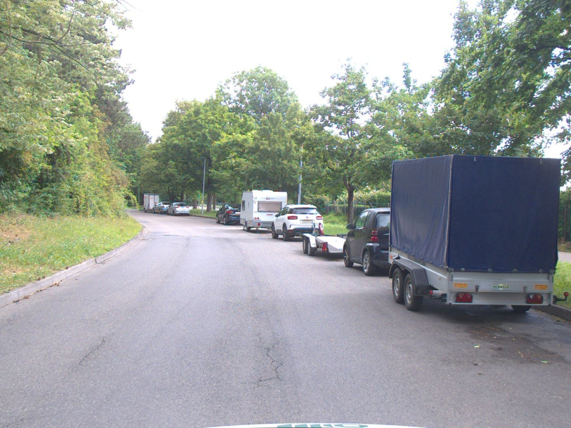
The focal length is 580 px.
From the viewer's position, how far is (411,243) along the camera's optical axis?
9864mm

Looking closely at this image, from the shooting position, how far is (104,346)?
6.55 meters

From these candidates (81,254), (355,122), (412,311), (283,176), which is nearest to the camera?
(412,311)

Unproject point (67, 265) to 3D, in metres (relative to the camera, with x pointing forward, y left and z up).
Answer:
(13.46, 5.05, -1.14)

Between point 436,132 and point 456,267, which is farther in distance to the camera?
point 436,132

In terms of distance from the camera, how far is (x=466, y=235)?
26.0ft

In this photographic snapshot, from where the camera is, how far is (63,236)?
17596mm

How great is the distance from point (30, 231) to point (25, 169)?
6.98 ft

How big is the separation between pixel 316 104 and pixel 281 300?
20.0m

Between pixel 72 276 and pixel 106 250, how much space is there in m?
5.18

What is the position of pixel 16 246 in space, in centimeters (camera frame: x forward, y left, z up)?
(1406, 651, -75)

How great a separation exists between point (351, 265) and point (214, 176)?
44.9 meters

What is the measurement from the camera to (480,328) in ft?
25.4

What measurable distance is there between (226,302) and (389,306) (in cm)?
270

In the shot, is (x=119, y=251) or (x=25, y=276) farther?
(x=119, y=251)

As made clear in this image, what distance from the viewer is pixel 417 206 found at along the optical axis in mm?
9574

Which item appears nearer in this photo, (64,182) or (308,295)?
(308,295)

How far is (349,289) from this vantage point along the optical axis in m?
11.2

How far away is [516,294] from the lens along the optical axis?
811 cm

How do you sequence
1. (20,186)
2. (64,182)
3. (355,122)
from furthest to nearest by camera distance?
(355,122)
(64,182)
(20,186)

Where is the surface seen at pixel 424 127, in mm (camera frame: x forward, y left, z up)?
(18228, -4411, 2607)

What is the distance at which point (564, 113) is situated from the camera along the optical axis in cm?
1066

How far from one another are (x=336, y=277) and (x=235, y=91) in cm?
6724
